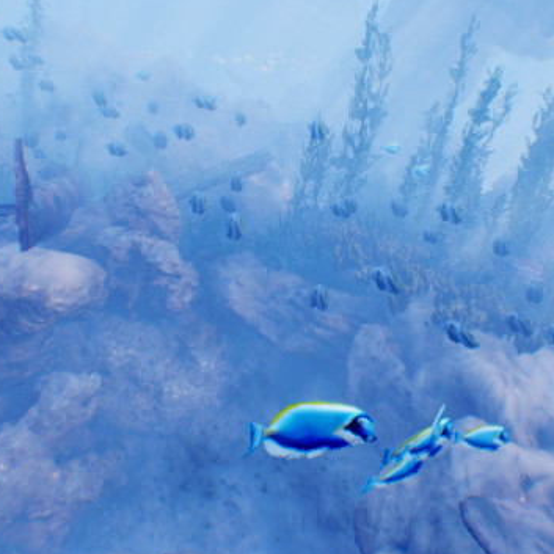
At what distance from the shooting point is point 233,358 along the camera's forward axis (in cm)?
1399

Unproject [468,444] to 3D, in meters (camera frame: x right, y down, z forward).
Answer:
(1.76, 1.49, 4.64)

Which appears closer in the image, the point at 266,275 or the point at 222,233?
the point at 266,275

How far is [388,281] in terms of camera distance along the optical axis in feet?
30.4

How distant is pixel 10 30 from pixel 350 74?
31.3 m

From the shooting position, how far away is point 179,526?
14.3m

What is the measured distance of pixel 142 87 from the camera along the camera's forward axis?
28525 mm

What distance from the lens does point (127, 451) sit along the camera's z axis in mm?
13665

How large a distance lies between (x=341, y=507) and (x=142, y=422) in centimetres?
520

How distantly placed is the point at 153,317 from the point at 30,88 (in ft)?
49.2

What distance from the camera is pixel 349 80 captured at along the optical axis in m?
41.2

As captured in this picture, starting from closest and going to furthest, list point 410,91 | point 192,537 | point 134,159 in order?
point 192,537
point 134,159
point 410,91

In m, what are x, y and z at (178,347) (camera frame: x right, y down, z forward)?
(-2.39, 1.65, 13.30)

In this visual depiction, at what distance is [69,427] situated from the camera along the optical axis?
11563 millimetres

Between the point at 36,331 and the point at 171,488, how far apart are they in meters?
6.06

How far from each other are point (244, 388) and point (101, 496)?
4230mm

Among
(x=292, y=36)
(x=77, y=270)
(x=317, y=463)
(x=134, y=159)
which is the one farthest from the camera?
(x=292, y=36)

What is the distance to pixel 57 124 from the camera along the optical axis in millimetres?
23985

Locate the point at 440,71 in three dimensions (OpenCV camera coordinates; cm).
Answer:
(1164, -1466, 3302)

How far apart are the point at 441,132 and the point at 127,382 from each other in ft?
43.2

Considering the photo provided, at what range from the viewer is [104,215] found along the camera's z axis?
42.9 feet

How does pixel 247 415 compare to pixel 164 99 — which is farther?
pixel 164 99

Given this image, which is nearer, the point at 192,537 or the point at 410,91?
the point at 192,537
